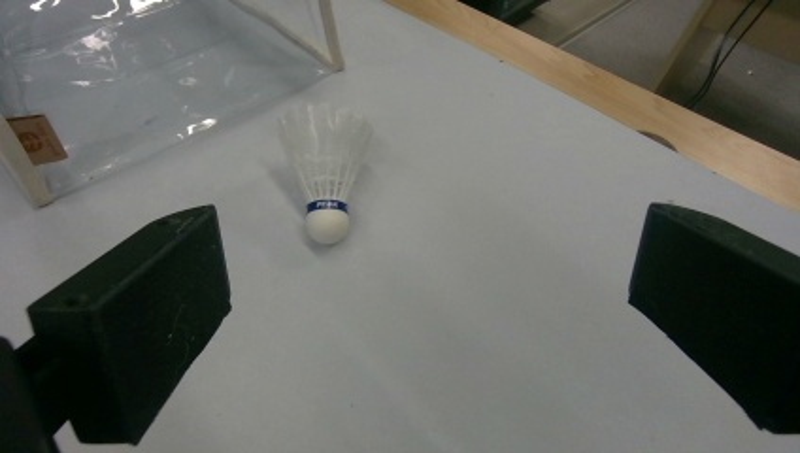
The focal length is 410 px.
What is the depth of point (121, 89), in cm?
33.7
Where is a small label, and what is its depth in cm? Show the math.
Location: (34, 140)
Endpoints: (24, 145), (51, 129)
Span in pixels = sqrt((51 - 24)^2 + (145 - 129)^2) = 31 px
Real span ≈ 1.8 cm
Distance from the camera = focal length * real span / span in pixels = 410 * 1.8 / 31 = 23.8 cm
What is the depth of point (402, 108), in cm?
33.9
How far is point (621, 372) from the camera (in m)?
0.219
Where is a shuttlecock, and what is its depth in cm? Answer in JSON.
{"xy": [325, 170], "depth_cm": 27.6}
